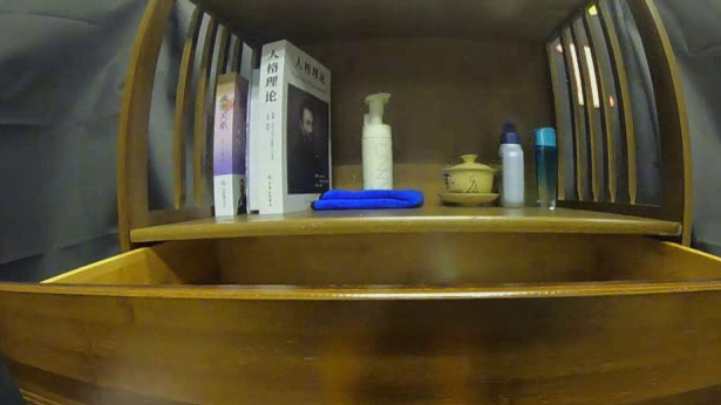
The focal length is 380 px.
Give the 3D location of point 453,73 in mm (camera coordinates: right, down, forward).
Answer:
(155, -272, 639)

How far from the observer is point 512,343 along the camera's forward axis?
130 millimetres

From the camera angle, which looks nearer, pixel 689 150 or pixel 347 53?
pixel 689 150

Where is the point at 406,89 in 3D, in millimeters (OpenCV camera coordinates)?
(75, -232, 649)

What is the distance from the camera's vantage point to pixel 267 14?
20.95 inches

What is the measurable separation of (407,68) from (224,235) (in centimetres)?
49.1

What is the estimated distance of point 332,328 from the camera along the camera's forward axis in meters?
0.14

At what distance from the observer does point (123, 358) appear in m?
0.15

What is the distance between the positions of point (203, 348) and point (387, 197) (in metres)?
0.39

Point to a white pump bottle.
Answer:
(376, 143)

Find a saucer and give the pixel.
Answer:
(470, 200)

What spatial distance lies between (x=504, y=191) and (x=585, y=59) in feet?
0.90

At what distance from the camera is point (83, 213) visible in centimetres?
78.0

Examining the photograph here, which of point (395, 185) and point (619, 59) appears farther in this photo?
point (395, 185)

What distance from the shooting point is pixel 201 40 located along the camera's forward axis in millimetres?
510

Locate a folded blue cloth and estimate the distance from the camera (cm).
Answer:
[367,199], 50.5 cm

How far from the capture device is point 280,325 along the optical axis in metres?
0.14

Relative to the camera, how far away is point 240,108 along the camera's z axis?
51.9 cm

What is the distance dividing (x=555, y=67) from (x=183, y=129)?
0.58 m

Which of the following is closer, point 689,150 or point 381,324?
point 381,324
